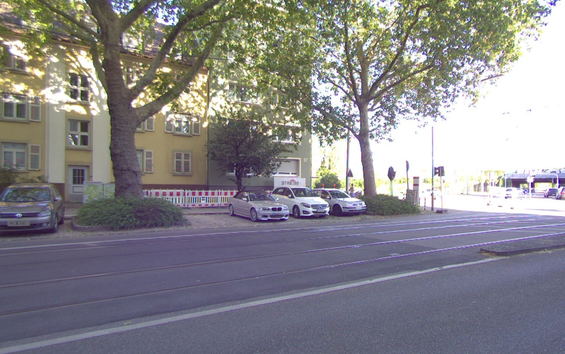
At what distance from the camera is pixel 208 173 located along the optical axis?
28.0 metres

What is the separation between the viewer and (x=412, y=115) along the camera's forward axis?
26297 mm

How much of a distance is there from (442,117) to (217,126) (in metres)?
16.7

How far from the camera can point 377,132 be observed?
26144 mm

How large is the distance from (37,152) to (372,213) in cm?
2092

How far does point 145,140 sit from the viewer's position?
26.0 m

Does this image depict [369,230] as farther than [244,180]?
No

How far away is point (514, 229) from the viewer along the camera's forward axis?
453 inches

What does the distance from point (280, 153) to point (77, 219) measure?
1612cm

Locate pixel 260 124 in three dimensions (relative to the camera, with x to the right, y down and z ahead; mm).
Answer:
(-1601, -3650, 25905)

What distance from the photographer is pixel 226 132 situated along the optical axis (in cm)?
2450

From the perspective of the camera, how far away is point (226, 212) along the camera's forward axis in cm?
1854

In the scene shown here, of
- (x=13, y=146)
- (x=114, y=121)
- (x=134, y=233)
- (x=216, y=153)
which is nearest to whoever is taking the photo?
(x=134, y=233)

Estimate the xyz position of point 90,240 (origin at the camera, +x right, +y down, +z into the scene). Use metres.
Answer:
(-4.82, 1.54, 9.00)

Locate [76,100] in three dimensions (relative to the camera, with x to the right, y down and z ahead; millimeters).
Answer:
(-13496, -4828, 23688)

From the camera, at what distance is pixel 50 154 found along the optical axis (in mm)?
22893

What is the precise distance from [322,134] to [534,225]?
13805 mm

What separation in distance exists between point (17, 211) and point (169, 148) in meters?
16.2

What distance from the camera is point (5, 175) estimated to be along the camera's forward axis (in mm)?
21801

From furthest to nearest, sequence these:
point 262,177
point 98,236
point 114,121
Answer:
point 262,177 → point 114,121 → point 98,236

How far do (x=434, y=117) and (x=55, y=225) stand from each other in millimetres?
24541

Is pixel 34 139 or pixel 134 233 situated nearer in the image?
pixel 134 233

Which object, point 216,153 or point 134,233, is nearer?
point 134,233
